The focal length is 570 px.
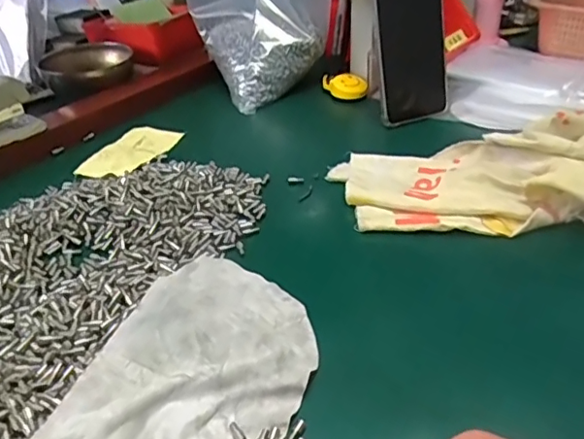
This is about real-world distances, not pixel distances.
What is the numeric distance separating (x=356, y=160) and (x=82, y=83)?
34.9 centimetres

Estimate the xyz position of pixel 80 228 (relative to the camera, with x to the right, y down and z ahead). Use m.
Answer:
(-0.170, 0.007, 0.458)

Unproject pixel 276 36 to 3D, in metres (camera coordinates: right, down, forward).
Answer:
(-0.017, -0.212, 0.662)

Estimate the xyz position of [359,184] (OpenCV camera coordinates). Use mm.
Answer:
(57, -30, 481)

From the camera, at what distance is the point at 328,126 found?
2.215ft

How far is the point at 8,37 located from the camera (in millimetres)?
688

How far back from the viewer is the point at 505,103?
0.594 m

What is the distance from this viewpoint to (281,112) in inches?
27.14

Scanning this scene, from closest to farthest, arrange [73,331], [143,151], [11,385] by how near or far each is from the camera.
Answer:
[11,385] < [73,331] < [143,151]

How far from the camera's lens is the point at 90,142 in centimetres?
61.3

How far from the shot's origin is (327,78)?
0.683 meters

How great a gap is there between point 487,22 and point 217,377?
0.687 metres

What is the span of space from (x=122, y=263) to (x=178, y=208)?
0.073 meters

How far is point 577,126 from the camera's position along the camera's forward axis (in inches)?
19.79

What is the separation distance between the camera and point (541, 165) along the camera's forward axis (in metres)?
0.477

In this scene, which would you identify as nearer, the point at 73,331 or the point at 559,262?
the point at 73,331

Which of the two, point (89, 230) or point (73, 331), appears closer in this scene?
point (73, 331)

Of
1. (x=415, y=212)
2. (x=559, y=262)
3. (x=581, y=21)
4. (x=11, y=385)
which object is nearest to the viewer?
(x=11, y=385)

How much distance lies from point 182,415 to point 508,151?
352mm

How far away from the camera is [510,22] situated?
0.866 meters

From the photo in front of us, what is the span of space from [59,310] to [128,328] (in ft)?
0.206

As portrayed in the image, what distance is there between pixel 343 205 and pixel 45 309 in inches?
9.44

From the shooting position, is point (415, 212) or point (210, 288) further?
point (415, 212)
